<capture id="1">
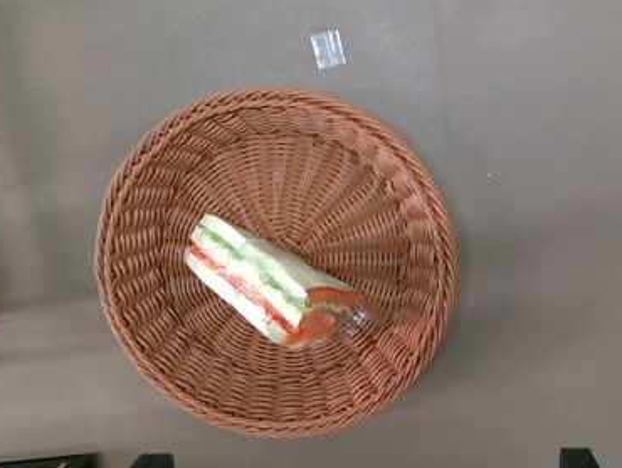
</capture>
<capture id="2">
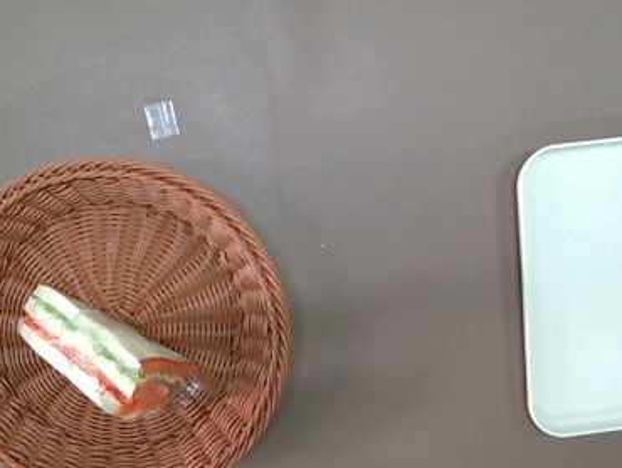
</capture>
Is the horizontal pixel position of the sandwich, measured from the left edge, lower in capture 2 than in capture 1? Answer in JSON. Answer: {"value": "yes"}
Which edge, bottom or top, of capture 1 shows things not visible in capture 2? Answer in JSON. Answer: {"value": "bottom"}
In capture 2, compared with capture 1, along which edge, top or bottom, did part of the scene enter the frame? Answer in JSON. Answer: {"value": "top"}
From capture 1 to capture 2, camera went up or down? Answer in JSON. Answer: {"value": "up"}
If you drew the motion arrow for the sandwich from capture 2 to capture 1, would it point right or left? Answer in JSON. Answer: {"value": "right"}
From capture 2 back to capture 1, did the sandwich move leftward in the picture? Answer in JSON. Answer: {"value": "no"}
